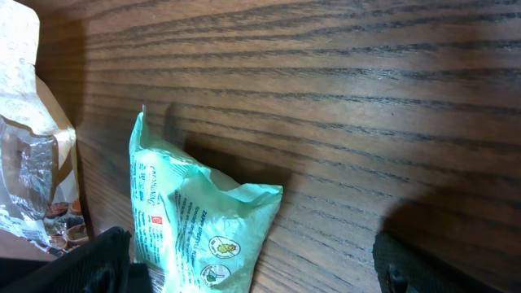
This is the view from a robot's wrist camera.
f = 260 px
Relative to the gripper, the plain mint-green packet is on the left.
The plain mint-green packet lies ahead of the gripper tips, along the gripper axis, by 8 mm.
